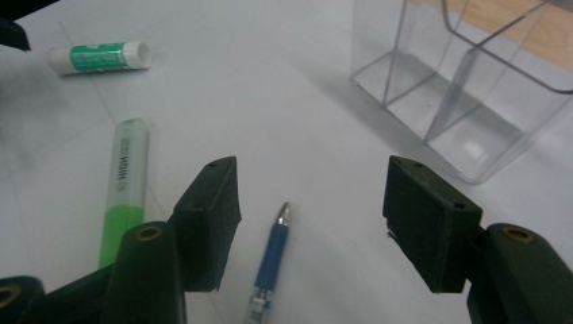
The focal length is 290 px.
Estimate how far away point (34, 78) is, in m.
0.305
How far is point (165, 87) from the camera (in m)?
0.272
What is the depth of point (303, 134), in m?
0.225
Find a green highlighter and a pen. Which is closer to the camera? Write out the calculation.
Green highlighter: pixel (126, 188), depth: about 20.7 cm
Pen: pixel (260, 303), depth: about 16.5 cm
Depths: 16.5 < 20.7
Answer: pen
